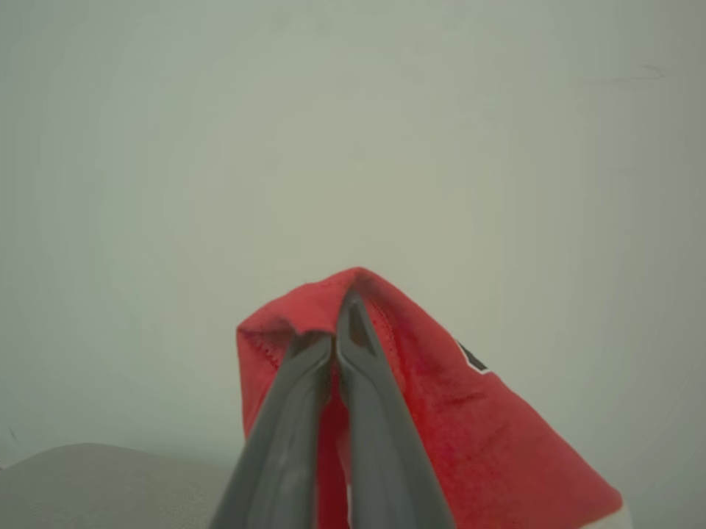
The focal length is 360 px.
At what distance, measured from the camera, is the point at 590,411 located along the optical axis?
0.449 metres

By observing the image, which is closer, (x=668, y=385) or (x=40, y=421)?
(x=668, y=385)

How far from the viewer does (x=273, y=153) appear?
560 millimetres

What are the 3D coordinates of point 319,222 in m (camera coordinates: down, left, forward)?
(-0.063, 0.050, 0.551)

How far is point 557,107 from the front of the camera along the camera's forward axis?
461 mm

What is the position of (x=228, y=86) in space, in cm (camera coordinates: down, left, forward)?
(-27.3, 19.1, 57.2)

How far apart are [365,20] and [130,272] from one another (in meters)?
0.566

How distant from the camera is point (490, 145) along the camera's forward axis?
481 millimetres

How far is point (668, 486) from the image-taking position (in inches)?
16.53

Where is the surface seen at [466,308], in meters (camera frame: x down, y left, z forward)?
(0.061, -0.156, 0.497)

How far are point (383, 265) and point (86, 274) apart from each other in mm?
582

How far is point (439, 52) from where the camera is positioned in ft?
1.620

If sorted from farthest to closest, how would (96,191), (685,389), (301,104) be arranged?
(96,191) → (301,104) → (685,389)

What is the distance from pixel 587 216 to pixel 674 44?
21.9 centimetres

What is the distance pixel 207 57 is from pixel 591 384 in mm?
723

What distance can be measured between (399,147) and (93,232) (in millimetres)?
579

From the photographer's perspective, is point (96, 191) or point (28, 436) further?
point (28, 436)

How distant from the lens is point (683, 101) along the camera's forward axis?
425mm

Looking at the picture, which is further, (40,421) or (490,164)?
(40,421)

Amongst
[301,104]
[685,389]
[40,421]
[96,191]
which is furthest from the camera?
[40,421]

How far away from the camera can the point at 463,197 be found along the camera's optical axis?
1.618ft

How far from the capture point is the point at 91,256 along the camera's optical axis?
2.223ft

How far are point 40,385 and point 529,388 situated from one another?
975mm
